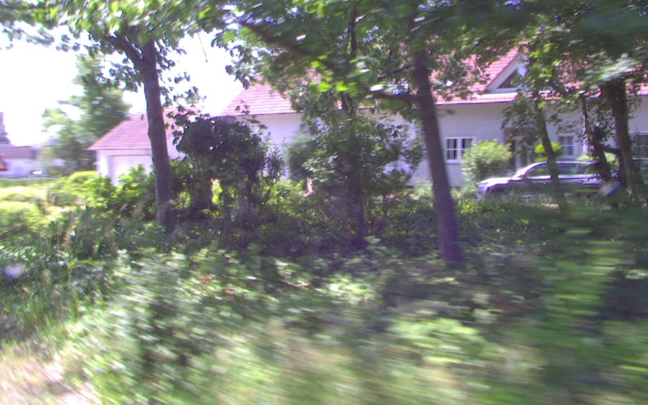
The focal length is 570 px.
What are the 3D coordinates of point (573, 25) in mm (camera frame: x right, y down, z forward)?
(1968, -1343, 4530)

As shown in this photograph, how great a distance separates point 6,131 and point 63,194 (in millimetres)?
3736

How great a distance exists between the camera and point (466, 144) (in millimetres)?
28981

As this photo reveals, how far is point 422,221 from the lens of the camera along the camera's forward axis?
1225 centimetres

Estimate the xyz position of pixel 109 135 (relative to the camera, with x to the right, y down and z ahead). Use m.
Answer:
(-12.57, -3.77, 32.56)

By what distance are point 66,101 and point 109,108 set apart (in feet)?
15.0

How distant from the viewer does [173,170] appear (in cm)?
1250

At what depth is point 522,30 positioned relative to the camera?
14.8 ft

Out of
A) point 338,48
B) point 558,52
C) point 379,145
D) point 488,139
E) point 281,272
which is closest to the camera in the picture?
point 338,48

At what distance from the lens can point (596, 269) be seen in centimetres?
391

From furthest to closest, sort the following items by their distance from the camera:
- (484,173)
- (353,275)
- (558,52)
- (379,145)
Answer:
(484,173) > (558,52) > (379,145) > (353,275)

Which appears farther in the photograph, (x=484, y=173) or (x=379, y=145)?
(x=484, y=173)

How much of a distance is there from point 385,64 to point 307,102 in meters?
2.52

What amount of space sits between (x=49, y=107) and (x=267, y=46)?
37.2 m

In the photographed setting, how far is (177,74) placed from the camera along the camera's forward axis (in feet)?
42.0

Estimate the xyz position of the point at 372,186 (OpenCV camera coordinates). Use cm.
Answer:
(80, -26, 948)

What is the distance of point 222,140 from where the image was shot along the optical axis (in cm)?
810

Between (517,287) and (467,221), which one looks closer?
(517,287)

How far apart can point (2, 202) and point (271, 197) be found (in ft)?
26.3

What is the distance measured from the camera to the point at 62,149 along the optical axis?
113 feet

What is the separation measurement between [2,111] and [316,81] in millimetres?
12109

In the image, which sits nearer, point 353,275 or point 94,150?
point 353,275

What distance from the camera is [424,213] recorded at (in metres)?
13.5
